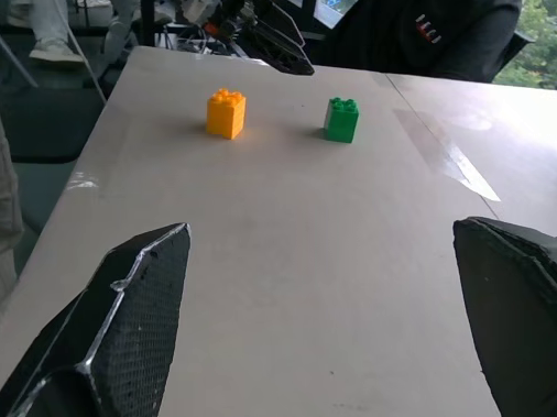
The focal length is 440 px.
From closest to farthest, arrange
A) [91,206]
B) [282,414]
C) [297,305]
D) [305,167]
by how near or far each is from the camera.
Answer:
[282,414] → [297,305] → [91,206] → [305,167]

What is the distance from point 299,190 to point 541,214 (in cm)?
24.1

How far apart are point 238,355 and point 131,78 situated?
41.6 cm

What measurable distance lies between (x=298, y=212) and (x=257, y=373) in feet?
0.49

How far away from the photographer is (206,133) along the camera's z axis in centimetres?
44.4

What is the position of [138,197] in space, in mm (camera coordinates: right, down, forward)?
(-114, -9, 354)

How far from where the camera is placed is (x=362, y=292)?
0.30 meters

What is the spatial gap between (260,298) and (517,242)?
0.721 feet

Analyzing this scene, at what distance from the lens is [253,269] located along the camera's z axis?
0.30 meters

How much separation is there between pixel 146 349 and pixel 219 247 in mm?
244

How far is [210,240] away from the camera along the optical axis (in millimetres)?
323

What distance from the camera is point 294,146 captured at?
0.44 metres

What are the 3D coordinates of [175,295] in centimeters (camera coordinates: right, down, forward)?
(-2.1, 1.8, 9.2)

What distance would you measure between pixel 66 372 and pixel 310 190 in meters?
0.34

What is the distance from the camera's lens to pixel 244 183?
1.261 feet

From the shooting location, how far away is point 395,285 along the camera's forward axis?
0.31 metres

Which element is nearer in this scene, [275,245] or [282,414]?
[282,414]

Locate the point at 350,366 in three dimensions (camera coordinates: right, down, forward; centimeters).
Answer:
(4.1, 9.0, 25.1)

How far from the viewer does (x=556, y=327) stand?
0.06 metres

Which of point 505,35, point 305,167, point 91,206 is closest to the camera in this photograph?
point 91,206

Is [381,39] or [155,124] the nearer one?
[155,124]

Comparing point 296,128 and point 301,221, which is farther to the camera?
point 296,128

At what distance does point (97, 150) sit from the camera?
1.317 ft
